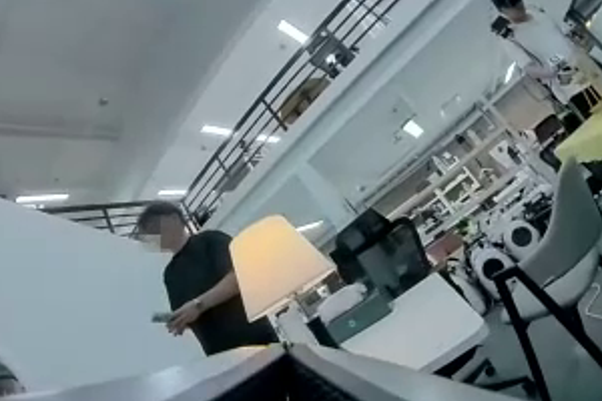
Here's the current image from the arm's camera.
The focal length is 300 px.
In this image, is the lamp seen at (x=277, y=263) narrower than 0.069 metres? No
